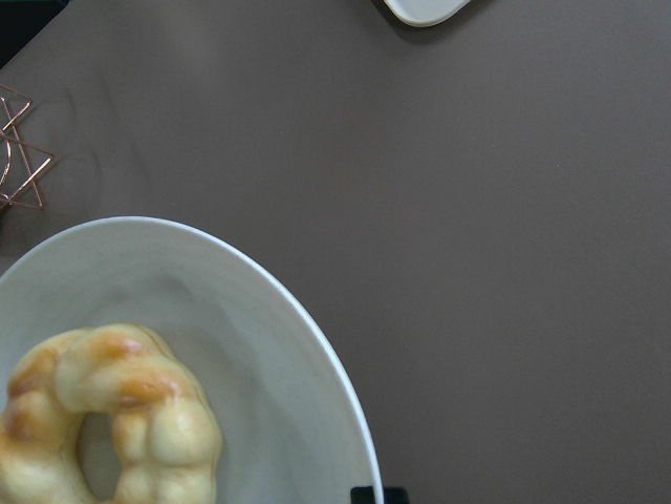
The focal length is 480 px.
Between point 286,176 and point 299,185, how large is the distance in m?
0.015

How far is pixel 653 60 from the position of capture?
331mm

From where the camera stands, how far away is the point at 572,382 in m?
0.325

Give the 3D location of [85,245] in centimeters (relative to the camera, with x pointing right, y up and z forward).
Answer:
(-9.7, 0.2, 18.8)

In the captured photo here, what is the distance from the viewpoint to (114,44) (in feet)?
1.751

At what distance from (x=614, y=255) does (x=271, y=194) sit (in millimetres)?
273

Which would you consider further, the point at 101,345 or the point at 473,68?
the point at 473,68

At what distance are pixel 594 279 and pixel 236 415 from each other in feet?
0.861

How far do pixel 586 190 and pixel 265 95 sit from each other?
28.3 cm

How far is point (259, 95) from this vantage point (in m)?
0.452

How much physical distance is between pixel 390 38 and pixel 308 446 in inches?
13.77

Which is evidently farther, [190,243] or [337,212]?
[337,212]

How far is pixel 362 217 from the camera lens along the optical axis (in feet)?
1.303

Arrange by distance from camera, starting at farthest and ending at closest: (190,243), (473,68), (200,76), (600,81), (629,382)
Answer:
(200,76) > (473,68) > (600,81) > (629,382) > (190,243)

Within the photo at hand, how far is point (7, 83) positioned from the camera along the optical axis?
1.958 ft

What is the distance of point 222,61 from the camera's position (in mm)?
473

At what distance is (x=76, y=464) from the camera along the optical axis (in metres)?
0.183

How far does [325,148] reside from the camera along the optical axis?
1.373 feet

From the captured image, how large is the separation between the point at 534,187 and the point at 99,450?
31.1 centimetres

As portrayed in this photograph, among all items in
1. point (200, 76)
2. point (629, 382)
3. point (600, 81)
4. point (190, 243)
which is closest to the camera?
point (190, 243)

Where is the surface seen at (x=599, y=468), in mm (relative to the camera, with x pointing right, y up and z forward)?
(170, -141, 313)

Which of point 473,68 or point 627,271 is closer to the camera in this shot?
point 627,271

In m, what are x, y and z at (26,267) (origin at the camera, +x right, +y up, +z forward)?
(-0.126, -0.007, 0.196)
